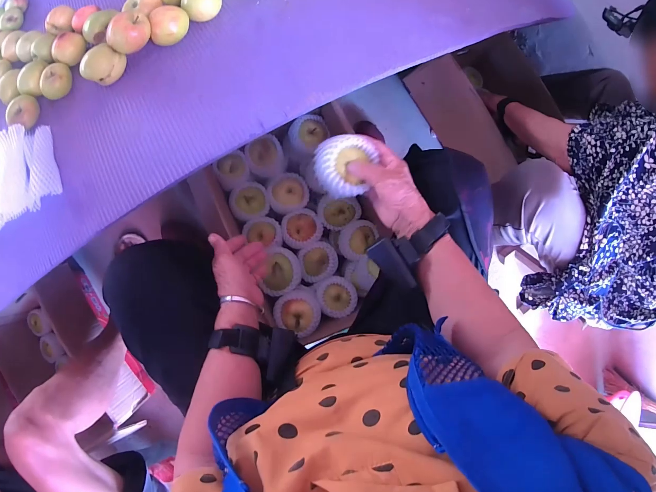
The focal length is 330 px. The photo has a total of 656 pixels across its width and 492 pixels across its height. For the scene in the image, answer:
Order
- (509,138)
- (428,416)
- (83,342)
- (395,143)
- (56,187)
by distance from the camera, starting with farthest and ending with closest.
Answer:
(395,143), (509,138), (83,342), (56,187), (428,416)

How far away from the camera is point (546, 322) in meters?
0.885

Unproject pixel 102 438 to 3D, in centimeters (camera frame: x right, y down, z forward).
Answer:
(-44.9, 40.8, 46.1)

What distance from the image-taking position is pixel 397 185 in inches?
15.38

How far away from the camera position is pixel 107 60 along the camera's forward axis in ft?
1.010

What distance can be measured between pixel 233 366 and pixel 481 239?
347mm

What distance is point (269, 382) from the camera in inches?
14.71

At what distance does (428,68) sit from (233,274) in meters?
0.624

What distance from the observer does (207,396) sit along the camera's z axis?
31.5 centimetres

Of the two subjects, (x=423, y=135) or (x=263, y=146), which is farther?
(x=423, y=135)

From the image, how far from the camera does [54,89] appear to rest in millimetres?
308

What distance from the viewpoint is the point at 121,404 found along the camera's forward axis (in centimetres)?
52.2

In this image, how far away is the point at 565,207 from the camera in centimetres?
39.6

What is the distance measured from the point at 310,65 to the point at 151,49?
0.785 feet

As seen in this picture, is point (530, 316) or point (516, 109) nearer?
point (516, 109)

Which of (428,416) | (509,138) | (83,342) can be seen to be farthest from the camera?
(509,138)

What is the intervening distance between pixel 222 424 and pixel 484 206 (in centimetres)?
40.9

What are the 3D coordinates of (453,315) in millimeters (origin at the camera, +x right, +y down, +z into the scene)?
(149, 81, 359)

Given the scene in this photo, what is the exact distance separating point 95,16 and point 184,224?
0.548 meters

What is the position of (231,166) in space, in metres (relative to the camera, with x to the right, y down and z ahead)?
(-0.194, -0.162, 0.626)

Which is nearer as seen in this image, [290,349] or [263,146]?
[290,349]

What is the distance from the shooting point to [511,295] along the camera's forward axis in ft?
2.897

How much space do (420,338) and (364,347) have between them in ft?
0.365
